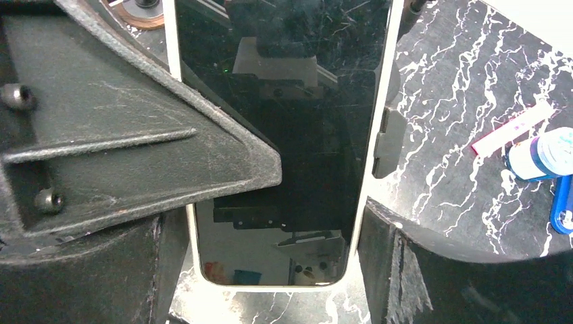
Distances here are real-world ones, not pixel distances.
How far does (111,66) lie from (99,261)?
0.180 ft

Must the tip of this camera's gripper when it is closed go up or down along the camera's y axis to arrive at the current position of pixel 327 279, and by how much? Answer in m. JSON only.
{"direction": "down", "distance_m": 0.035}

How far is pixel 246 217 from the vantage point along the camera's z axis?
11.9 cm

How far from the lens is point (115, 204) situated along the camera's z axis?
9.2 cm

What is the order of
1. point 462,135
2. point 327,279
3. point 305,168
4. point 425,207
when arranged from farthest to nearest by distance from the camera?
point 462,135
point 425,207
point 327,279
point 305,168

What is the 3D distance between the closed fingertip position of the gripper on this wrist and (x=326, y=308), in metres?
0.279

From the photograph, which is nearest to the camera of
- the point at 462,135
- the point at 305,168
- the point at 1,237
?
the point at 1,237

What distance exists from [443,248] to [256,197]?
0.067 metres

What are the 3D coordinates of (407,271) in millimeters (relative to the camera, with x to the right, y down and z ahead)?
(35, 31, 83)

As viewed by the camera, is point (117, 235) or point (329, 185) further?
point (329, 185)

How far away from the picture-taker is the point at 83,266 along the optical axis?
0.224ft

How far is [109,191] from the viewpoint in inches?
3.62

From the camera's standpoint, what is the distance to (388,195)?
1.364ft

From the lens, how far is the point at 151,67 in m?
0.085

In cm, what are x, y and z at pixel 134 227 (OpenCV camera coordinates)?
(-5.0, 2.0, 9.5)

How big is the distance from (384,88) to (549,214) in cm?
51.0

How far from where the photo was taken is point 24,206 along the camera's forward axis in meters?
0.077

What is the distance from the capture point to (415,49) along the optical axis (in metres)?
0.487

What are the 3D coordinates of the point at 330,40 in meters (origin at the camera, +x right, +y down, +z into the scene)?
(0.014, -0.041, 0.096)

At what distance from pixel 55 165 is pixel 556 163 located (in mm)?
527

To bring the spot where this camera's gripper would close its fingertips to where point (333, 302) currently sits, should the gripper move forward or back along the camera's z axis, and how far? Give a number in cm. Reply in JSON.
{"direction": "forward", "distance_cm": 22.2}

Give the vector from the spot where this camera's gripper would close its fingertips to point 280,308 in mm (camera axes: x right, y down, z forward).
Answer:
(0, 160, 212)

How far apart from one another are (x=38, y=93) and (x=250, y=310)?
1.116ft

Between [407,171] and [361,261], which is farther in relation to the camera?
[407,171]

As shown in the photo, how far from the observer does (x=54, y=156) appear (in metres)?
0.079

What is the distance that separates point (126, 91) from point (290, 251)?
8.9 centimetres

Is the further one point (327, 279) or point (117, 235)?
point (327, 279)
